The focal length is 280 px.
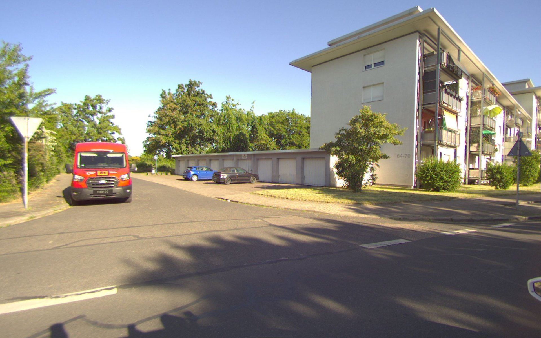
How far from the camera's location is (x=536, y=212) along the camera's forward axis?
1061 centimetres

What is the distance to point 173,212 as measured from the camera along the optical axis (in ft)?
27.7

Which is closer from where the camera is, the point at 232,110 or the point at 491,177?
the point at 491,177

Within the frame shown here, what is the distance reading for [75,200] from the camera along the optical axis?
10.3 meters

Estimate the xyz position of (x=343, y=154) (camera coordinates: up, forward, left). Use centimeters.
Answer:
(84, 1481, -381)

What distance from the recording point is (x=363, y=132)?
46.5ft

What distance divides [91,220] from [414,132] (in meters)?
22.2

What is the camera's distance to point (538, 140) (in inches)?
2433

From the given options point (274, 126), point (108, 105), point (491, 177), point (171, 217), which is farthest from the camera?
point (274, 126)

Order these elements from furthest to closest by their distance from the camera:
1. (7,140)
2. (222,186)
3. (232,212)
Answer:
(222,186)
(7,140)
(232,212)

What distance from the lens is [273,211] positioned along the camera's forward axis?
9342mm

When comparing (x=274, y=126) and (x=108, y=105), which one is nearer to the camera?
(x=108, y=105)

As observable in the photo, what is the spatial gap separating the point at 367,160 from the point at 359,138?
140cm

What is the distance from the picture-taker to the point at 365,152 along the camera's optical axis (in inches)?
579

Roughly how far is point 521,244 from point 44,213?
12.1 meters

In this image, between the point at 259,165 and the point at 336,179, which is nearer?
the point at 336,179

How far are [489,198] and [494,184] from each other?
40.1 feet

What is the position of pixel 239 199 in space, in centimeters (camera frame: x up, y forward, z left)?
(-123, 1243, 146)

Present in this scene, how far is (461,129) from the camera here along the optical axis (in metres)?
30.7

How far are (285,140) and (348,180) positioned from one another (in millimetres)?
42721

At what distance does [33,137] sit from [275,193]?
10.9m

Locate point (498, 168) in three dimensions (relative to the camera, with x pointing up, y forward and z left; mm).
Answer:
(167, 22998, -18687)

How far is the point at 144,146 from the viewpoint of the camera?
47229 millimetres
